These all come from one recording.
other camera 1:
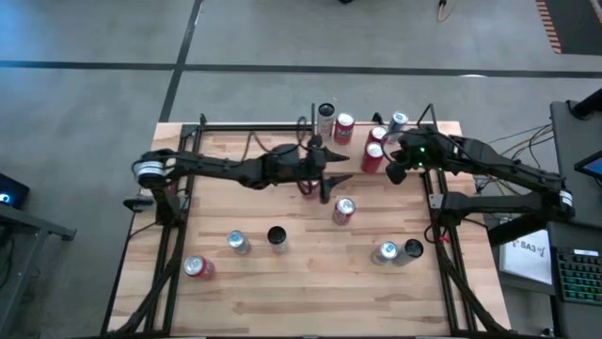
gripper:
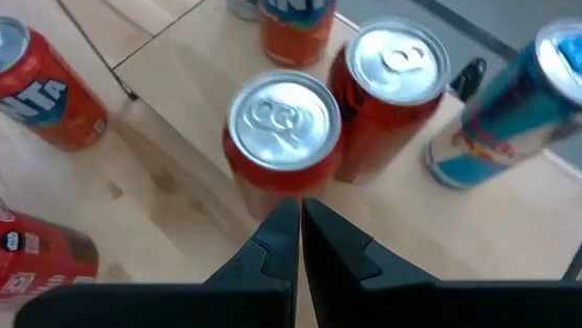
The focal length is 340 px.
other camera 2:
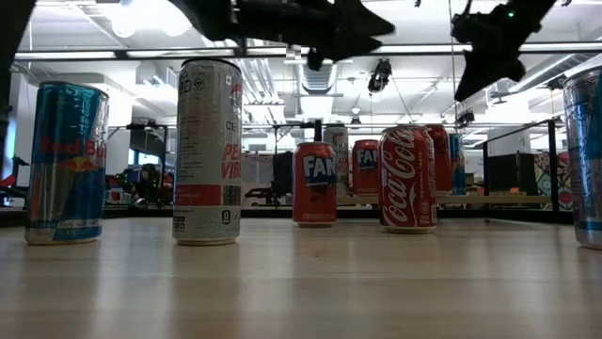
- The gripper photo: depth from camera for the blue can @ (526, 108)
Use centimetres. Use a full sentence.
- Relative to the camera, the blue can @ (526, 108) sits at a depth of 18.1 cm.
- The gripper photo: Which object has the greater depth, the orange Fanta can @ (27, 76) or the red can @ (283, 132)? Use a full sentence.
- Of the pair the orange Fanta can @ (27, 76) and the red can @ (283, 132), the one farther out is the orange Fanta can.
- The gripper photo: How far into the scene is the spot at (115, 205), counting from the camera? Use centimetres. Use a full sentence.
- The range from the camera to the spot at (115, 205) is 31.2 cm.
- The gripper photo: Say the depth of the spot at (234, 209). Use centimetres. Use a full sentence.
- Seen from the camera, the spot at (234, 209) lies at a depth of 31.6 cm.
